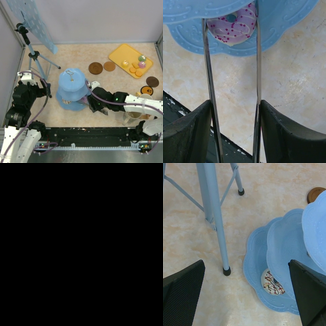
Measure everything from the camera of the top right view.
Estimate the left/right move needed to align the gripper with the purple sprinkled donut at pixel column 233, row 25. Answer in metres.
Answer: 0.003m to the left
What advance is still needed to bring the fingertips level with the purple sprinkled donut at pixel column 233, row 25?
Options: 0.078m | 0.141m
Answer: 0.078m
